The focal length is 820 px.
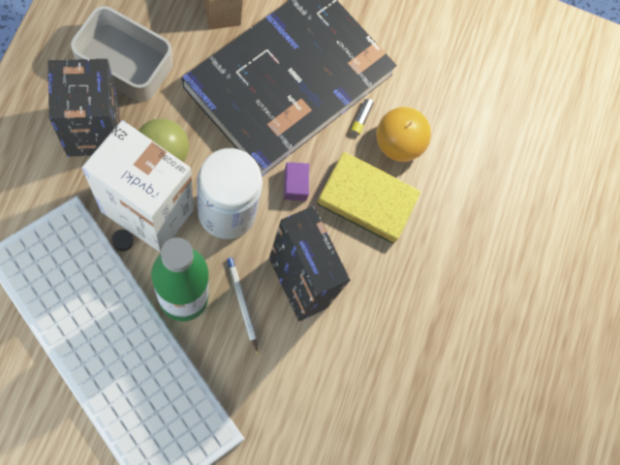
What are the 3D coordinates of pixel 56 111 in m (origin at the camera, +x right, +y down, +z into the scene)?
(-0.281, -0.134, 0.912)

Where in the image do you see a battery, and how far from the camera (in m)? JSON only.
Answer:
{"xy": [361, 117], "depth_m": 1.075}

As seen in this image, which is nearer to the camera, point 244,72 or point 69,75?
point 69,75

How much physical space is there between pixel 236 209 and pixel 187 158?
17.0cm

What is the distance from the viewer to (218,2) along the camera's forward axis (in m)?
1.034

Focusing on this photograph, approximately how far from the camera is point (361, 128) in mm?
1074

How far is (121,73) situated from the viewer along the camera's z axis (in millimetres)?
1063

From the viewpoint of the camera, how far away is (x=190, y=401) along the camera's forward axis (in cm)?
95.6

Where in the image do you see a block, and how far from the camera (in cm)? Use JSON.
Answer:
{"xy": [296, 181], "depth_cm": 102.7}

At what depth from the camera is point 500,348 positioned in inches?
40.62

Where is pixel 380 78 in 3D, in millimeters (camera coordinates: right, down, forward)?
(93, -202, 1077)

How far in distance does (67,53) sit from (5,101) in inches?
3.93

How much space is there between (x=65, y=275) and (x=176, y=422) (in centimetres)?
21.9

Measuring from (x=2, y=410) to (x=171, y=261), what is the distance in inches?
12.93

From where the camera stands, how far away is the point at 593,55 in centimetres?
115.9

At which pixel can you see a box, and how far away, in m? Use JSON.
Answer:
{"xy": [81, 104], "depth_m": 0.918}

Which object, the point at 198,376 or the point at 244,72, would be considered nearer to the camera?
the point at 198,376

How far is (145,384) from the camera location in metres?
0.952

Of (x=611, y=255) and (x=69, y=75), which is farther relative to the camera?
(x=611, y=255)

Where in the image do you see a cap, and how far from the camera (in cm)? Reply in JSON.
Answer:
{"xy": [122, 240], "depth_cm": 99.3}

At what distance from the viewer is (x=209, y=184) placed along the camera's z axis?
0.897 metres
